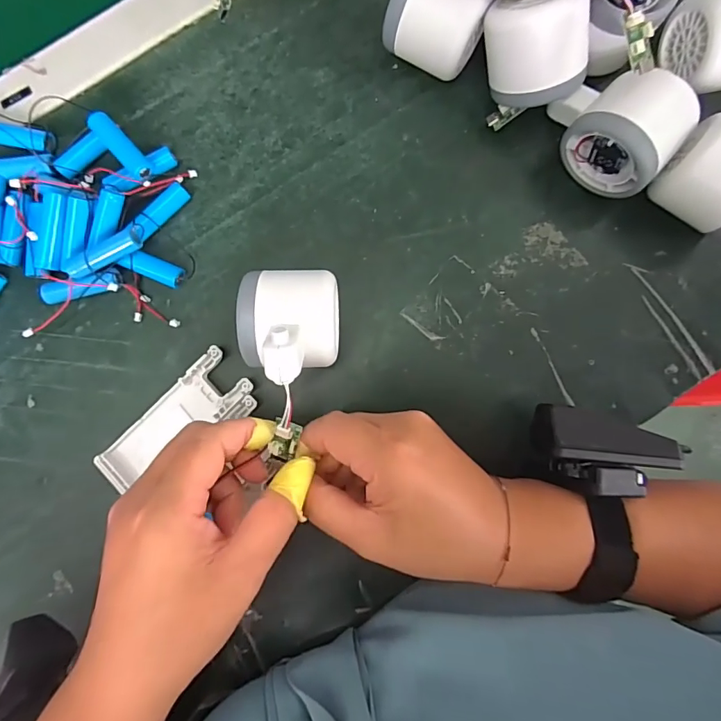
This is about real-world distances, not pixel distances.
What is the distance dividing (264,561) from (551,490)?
15.3 centimetres

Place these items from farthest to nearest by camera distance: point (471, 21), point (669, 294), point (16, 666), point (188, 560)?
point (669, 294)
point (471, 21)
point (16, 666)
point (188, 560)

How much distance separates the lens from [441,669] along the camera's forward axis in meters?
0.23

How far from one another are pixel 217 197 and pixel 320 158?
0.08 meters

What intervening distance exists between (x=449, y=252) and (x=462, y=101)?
0.354ft

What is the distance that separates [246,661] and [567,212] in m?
0.36

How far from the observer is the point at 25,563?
297 mm

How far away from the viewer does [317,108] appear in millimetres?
305

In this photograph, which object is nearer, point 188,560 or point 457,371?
point 188,560

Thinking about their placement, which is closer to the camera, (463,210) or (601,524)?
(601,524)

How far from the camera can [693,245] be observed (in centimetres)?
29.6

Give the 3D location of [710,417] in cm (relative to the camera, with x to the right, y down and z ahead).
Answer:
(76.0, 11.7, 99.5)

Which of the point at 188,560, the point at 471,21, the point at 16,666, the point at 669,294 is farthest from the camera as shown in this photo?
the point at 669,294

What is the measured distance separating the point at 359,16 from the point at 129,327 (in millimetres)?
274

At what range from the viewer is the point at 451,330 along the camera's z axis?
0.30m

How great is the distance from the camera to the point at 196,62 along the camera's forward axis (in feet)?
1.00

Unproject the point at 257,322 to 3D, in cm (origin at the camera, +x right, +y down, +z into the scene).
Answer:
(-5.7, -2.2, 24.5)

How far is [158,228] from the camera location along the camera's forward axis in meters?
0.30

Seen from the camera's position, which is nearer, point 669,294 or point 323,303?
point 323,303

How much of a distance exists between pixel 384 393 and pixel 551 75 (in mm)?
223

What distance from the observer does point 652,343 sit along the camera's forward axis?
297 millimetres

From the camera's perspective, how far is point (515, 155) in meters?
0.30

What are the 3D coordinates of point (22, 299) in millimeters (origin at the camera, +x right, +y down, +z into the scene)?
(-233, -43, 303)
